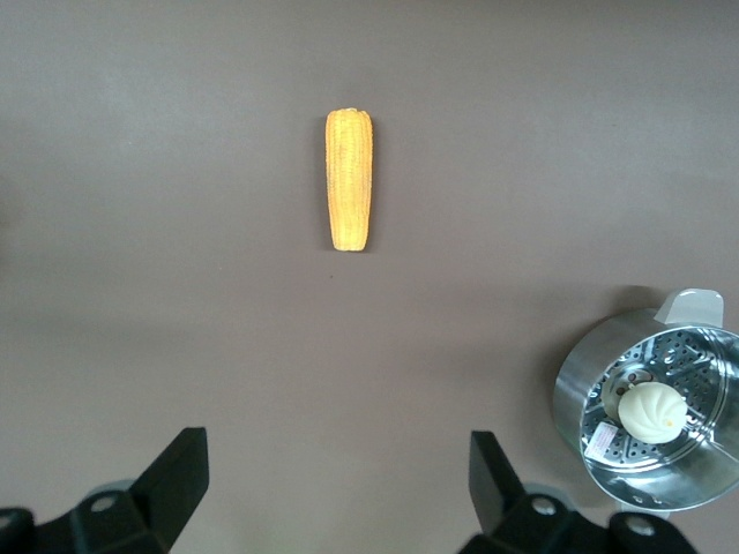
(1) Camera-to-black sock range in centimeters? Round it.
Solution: no black sock in this image
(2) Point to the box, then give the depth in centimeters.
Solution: no box in this image
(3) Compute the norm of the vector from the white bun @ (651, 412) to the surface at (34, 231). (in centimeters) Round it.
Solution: 78
